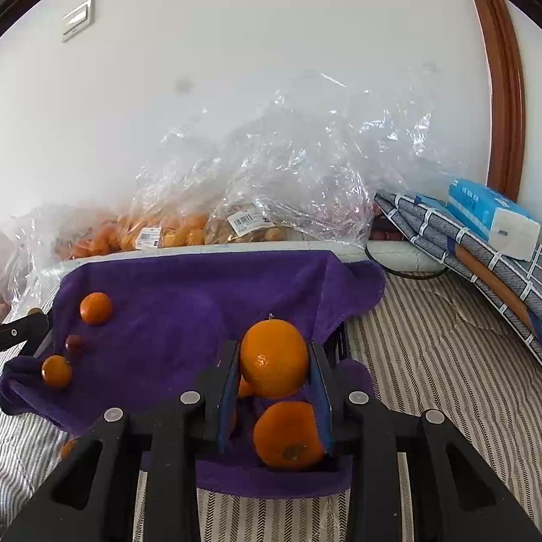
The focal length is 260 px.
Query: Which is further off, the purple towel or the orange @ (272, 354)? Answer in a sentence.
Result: Seen from the camera, of the purple towel and the orange @ (272, 354) the further one is the purple towel.
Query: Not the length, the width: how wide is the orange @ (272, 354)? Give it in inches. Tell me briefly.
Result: The width across the orange @ (272, 354) works out to 1.1 inches.
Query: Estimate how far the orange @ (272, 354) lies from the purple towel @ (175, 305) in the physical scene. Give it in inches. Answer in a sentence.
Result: The actual distance between the purple towel @ (175, 305) and the orange @ (272, 354) is close to 7.1 inches.
